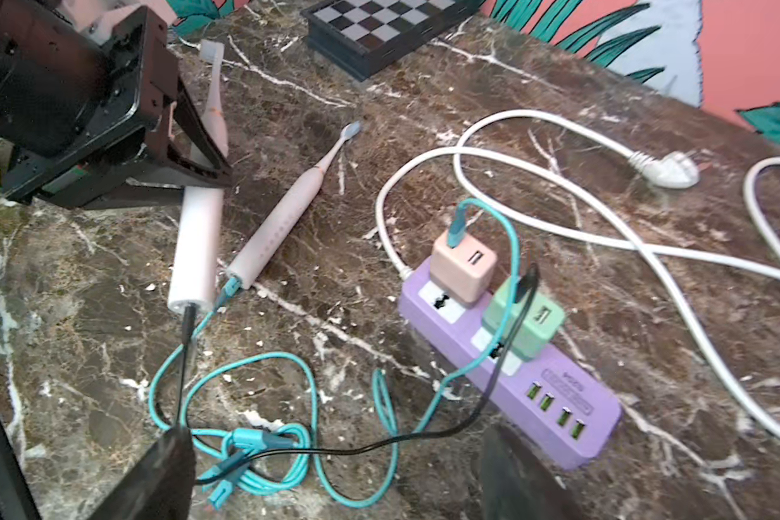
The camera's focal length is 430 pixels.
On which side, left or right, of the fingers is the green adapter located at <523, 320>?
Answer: right
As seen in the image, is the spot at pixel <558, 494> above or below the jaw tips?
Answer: below
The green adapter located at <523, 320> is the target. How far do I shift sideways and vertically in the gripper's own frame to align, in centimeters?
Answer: right: 11.8 cm / down: 9.4 cm
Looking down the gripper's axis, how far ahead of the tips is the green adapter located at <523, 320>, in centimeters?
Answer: 14.8 cm
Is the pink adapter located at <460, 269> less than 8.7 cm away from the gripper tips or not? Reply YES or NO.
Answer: NO
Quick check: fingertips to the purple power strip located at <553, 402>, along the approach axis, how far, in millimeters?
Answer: 135 mm
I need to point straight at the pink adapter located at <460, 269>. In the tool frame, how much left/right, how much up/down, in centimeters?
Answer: right: 8.5 cm / down: 8.1 cm
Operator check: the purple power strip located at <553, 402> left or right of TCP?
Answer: right
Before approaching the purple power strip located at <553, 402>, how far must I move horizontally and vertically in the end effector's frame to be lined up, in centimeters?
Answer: right: 14.3 cm / down: 14.8 cm
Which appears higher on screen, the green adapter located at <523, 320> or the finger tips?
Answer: the green adapter located at <523, 320>
